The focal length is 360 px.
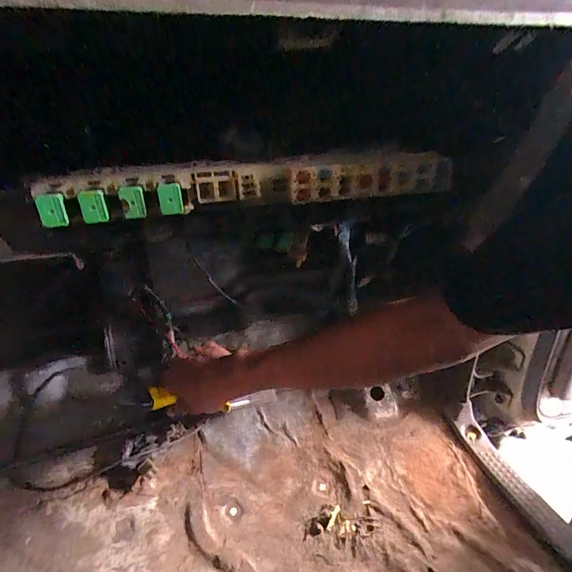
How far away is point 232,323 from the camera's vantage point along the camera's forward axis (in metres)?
0.717

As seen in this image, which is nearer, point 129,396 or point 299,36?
point 299,36

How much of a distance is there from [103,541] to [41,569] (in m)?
0.071

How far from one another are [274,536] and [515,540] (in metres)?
0.311

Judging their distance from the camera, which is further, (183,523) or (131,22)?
(183,523)

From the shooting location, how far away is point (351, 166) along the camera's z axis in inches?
10.95

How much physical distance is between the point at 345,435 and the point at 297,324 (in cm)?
20.1

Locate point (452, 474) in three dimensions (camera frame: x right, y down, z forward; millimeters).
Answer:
(252, 284, 545)

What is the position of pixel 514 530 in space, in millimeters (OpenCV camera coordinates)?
(302, 322, 477)

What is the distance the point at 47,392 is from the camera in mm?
581

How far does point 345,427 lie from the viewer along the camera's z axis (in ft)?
1.999

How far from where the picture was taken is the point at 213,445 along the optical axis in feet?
1.894

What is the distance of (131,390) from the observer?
60.1cm

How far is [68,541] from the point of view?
46.9cm

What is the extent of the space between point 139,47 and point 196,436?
537 millimetres

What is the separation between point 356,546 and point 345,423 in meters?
0.184

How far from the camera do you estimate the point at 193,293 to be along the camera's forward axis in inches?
26.81

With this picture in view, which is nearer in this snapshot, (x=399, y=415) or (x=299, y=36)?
(x=299, y=36)

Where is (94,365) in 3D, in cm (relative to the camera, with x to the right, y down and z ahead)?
(-31.7, 13.2, 59.9)

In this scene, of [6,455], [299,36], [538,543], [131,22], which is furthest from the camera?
[6,455]

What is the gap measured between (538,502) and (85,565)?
23.55 inches

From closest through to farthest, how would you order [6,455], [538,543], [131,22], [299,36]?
[131,22] < [299,36] < [538,543] < [6,455]

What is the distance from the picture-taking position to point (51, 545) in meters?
0.466
